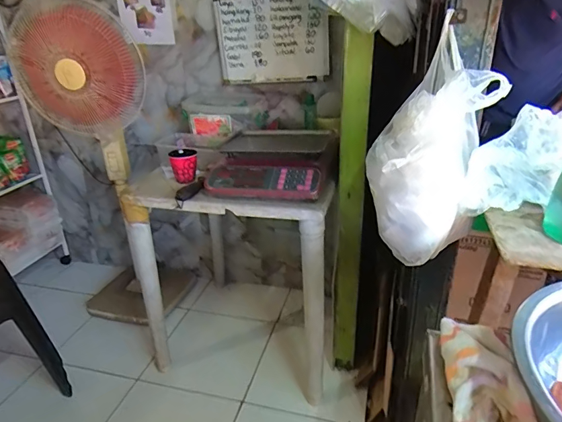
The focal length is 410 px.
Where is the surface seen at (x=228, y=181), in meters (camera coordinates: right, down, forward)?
(-0.139, -0.078, 1.088)

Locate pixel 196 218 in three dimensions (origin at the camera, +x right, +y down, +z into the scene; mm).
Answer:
(-357, 30, 1722)

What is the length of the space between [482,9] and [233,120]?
0.851 meters

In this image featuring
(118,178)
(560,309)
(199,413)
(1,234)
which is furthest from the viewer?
(1,234)

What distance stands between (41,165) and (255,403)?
1378 mm

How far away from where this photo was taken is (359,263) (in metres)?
1.276

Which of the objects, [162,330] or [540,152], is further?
[162,330]

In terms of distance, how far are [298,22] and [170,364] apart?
1.246 m

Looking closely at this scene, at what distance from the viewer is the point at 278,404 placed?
1.273 metres

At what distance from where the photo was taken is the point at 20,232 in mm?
1720

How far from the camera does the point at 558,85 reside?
160.6cm

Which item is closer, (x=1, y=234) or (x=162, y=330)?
(x=162, y=330)

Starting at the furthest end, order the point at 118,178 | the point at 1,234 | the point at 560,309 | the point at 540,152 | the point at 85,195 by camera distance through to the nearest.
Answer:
the point at 85,195, the point at 1,234, the point at 118,178, the point at 540,152, the point at 560,309

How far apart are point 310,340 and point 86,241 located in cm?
130.0

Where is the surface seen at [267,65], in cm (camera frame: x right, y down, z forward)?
(-4.9, -51.4, 143.7)

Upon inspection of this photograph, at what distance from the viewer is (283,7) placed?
53.05 inches

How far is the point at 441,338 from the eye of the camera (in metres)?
0.615

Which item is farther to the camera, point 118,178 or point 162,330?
point 118,178

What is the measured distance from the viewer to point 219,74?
154.7 centimetres

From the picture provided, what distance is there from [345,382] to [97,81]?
50.72 inches

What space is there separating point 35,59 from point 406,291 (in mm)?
1241

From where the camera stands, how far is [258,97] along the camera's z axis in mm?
1366

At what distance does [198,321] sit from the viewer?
1.667 m
